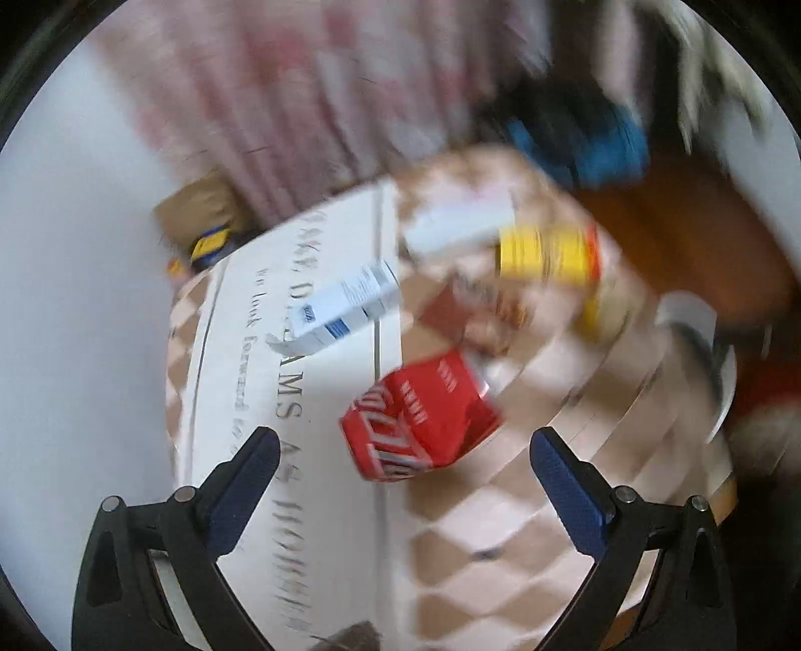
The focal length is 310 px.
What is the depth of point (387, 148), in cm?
92.2
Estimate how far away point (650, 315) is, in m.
0.227
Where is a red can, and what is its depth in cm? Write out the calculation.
Position in the image: (423, 418)
Opposite edges: (349, 448), (488, 389)
Size in the image = √((488 − 349)² + (448 − 389)²) = 151 px
True size ≈ 9.2 cm
Distance from the camera = focal length × true size ÷ size in the image = 310 × 9.2 ÷ 151 = 18.9 cm
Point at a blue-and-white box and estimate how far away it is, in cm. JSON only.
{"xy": [351, 306], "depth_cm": 26.3}
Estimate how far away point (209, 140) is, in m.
0.520
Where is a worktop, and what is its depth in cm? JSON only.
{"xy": [501, 526], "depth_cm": 18.9}
